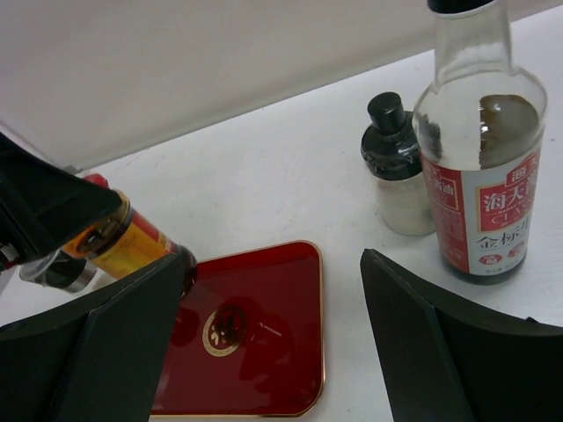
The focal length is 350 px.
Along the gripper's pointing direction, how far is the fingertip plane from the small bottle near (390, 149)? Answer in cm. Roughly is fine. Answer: Close to 13 cm.
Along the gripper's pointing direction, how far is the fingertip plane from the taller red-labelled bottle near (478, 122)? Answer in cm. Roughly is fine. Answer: Close to 6 cm.
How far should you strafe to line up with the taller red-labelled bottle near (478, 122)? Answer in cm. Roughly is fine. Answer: 10 cm right, more or less.
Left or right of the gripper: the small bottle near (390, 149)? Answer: It's right for the small bottle near (390, 149).
